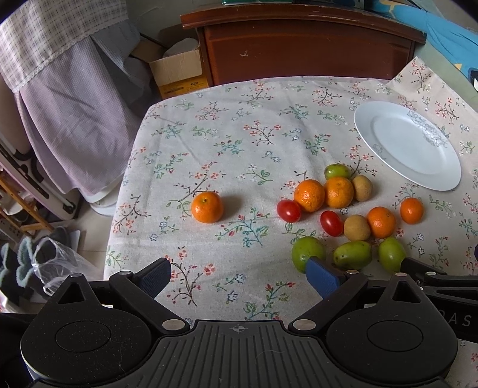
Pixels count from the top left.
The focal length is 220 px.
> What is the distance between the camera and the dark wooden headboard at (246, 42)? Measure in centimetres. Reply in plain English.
In camera coordinates, the dark wooden headboard at (246, 42) has a depth of 31 cm.
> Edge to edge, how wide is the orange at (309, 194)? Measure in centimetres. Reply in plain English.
To grasp the orange at (309, 194), the gripper must open about 3 cm.
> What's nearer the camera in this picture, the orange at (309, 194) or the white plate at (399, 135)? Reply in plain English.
In the depth comparison of the orange at (309, 194) and the white plate at (399, 135), the closer one is the orange.
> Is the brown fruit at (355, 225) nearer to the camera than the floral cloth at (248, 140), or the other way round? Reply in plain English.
The floral cloth at (248, 140) and the brown fruit at (355, 225) differ in depth, and the closer of them is the brown fruit.
